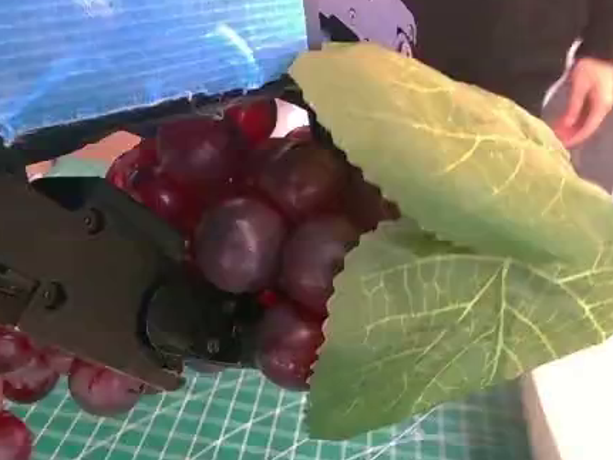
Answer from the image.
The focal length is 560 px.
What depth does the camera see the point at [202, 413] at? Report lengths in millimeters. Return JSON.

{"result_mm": 244}

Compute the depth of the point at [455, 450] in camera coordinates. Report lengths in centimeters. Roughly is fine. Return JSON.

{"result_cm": 24}

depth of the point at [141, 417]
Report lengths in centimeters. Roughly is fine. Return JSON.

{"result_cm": 24}

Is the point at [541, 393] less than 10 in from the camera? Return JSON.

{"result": true}

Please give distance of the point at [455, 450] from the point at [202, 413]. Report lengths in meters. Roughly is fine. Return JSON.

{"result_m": 0.11}

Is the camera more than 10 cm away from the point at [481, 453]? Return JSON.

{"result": true}

